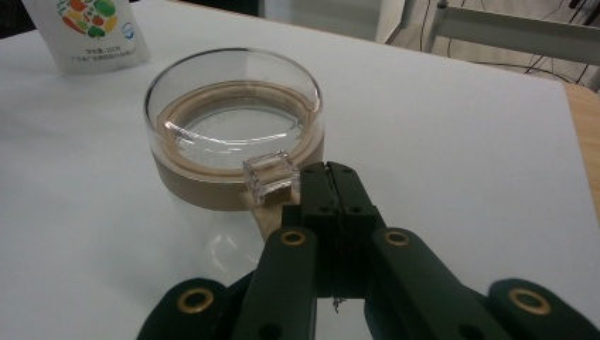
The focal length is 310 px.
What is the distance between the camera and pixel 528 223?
22.1 centimetres

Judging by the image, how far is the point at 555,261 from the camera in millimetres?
199

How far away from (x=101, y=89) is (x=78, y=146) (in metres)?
0.102

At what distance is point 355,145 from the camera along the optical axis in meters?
0.282

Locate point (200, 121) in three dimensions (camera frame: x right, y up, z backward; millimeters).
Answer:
(-50, 25, -156)

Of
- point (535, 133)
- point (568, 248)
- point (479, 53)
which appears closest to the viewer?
point (568, 248)

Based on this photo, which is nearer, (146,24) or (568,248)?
(568,248)

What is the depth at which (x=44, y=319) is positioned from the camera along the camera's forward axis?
166 mm

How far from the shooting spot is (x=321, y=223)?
0.255ft

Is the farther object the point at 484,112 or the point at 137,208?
the point at 484,112

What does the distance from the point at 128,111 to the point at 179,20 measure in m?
0.274

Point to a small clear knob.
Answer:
[270, 176]

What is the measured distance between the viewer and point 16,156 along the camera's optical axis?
259mm

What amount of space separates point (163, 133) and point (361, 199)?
94mm

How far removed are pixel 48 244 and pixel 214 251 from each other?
0.109 meters

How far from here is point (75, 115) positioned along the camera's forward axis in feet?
0.998

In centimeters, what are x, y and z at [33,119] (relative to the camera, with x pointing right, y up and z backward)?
(-25.9, 4.8, -29.7)

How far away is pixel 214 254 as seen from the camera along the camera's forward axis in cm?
19.8
